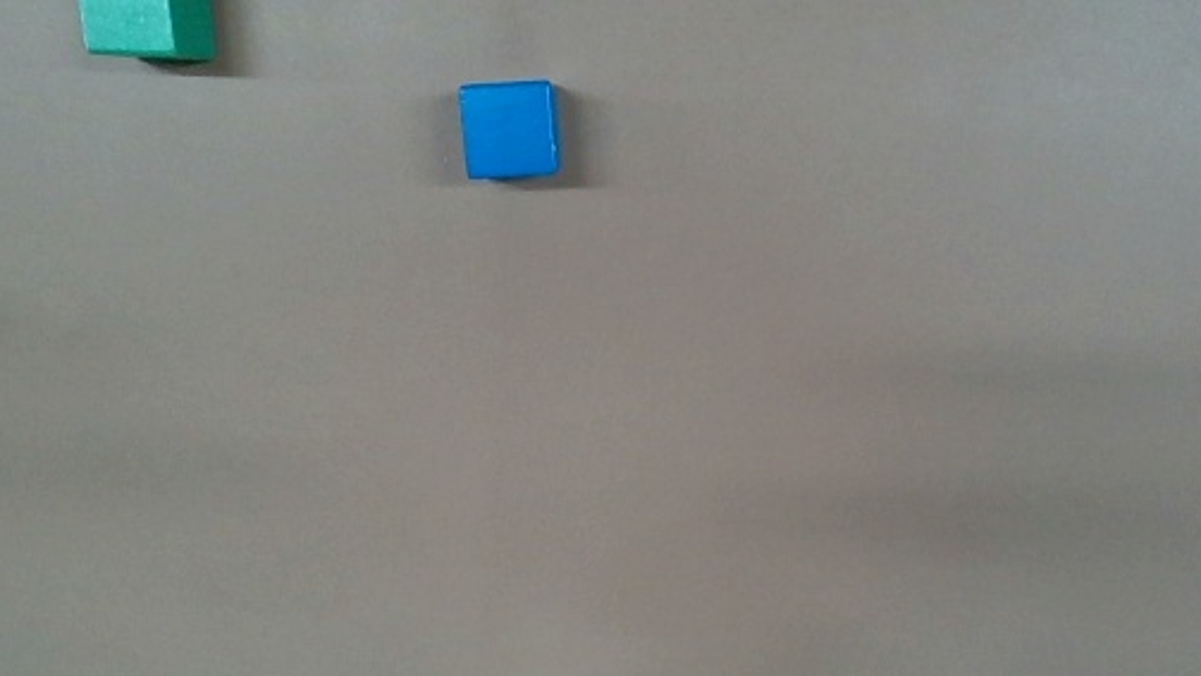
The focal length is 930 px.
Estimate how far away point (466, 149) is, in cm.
49.6
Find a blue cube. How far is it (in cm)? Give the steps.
Location: (512, 134)
Edge pixels: (506, 81), (514, 179)
Apparent span = √((514 - 506)² + (179 - 81)²) = 98 px
Real span ≈ 5.0 cm
Distance = focal length · real span / apparent span = 930 · 5.0 / 98 = 47.4 cm
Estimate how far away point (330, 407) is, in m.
0.601
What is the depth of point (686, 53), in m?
0.532
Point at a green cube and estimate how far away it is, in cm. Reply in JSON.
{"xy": [144, 3], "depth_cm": 48.2}
